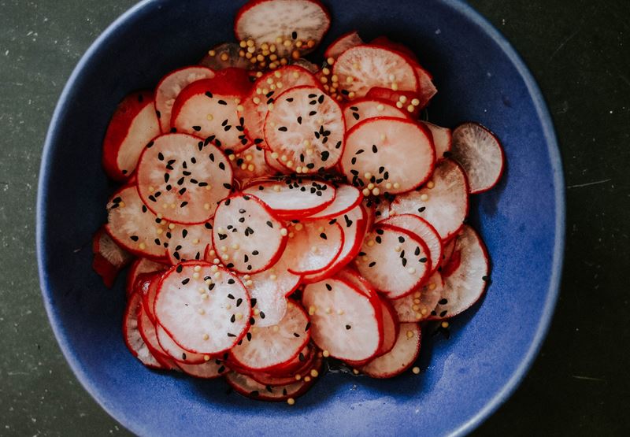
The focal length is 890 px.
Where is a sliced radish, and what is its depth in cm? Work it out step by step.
Position in the image: (183, 178)
Edges: (138, 162), (227, 194)
Apparent span = sqrt((227 - 138)^2 + (194 - 162)^2) = 95 px
Real span ≈ 3.2 cm
Distance from the camera = focal length * real span / apparent span = 890 * 3.2 / 95 = 30.0 cm
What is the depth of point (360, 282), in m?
0.293
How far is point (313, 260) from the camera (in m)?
0.293
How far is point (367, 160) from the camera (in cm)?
30.0
